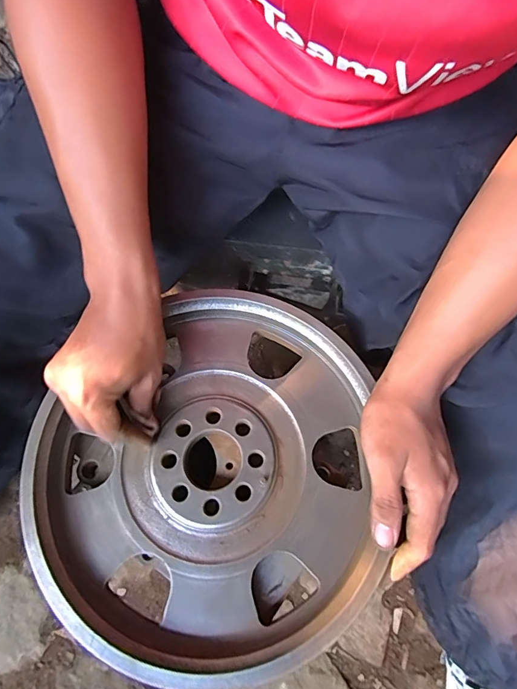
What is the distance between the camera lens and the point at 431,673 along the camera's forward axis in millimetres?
580

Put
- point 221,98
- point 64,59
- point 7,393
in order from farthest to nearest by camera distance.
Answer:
point 7,393 → point 221,98 → point 64,59

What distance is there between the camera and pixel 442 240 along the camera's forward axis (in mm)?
357

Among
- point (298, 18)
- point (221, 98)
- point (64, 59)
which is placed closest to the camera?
point (298, 18)

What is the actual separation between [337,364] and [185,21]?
315mm

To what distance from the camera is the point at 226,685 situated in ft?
1.01

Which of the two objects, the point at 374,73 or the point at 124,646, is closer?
the point at 374,73

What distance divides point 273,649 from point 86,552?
0.16m

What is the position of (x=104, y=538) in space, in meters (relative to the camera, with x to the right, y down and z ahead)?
(-0.129, 0.161, 0.364)

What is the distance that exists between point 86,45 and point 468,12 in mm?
227

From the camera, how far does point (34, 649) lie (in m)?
0.58

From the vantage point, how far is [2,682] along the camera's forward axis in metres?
0.58

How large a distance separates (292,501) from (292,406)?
0.267 ft

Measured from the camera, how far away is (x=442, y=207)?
0.36 meters

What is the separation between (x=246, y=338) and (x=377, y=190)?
0.590 feet

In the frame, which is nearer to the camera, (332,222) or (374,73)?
(374,73)

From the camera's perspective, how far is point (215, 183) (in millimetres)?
408

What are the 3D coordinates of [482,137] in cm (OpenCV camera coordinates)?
(18.1, -16.8, 35.0)

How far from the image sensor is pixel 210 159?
0.39m

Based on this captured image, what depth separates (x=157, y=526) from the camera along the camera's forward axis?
1.216ft

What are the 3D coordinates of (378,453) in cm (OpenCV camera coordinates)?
(8.8, 8.0, 32.6)

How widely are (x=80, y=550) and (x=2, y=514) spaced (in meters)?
0.36

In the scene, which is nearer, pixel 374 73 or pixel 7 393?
pixel 374 73
